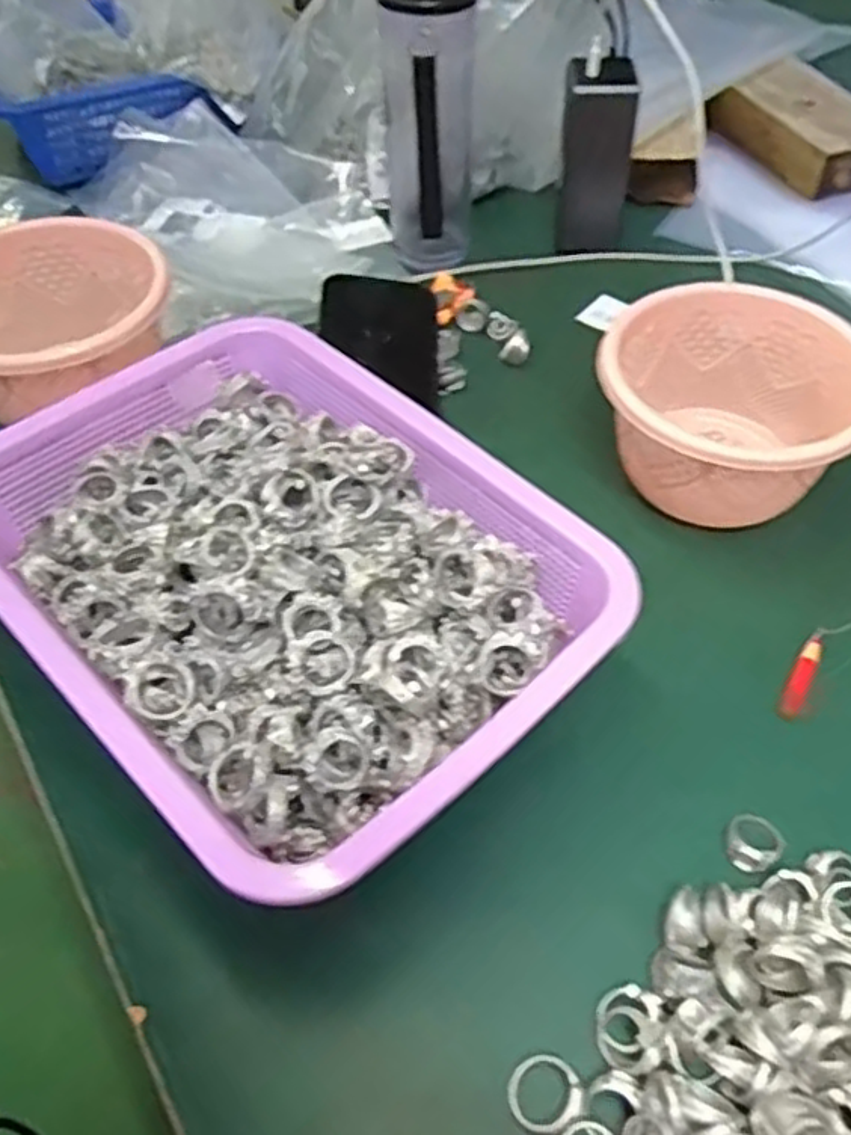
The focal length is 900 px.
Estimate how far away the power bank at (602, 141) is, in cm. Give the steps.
Edges: (609, 53), (593, 252)
Actual size ≈ 15.0 cm
Size in the image = √((609 − 593)² + (252 − 53)²) = 200 px
Depth = focal length × actual size ÷ size in the image = 900 × 15.0 ÷ 200 = 67.5 cm
